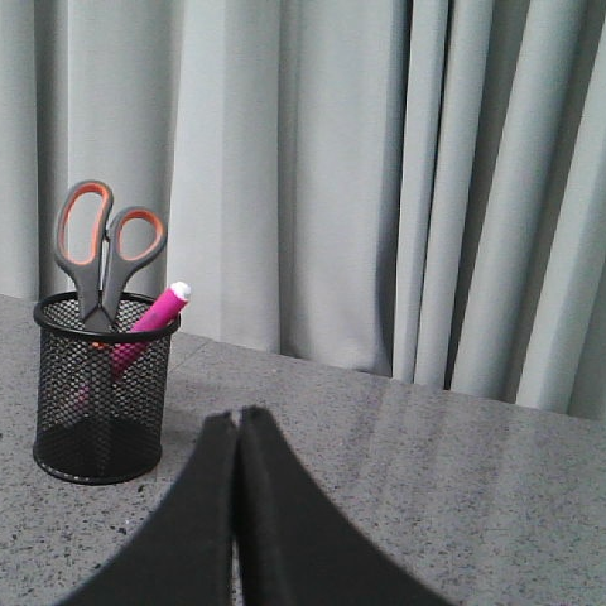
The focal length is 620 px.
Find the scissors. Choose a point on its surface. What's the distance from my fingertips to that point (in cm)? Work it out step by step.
Where the fingertips would meet: pixel (244, 458), depth ≈ 11.7 cm
Scissors: pixel (97, 312), depth ≈ 41.2 cm
Ahead = object depth − fingertip depth = 41.2 − 11.7 = 29.5 cm
Right of the fingertips ≈ -9.6 cm
Down from the fingertips ≈ -1.7 cm
Straight-line distance = √(ahead² + right² + down²) = √(29.5² + (-9.6)² + (-1.7)²) = 31.1 cm
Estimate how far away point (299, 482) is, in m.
0.085
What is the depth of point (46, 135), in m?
0.685
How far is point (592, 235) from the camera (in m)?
0.533
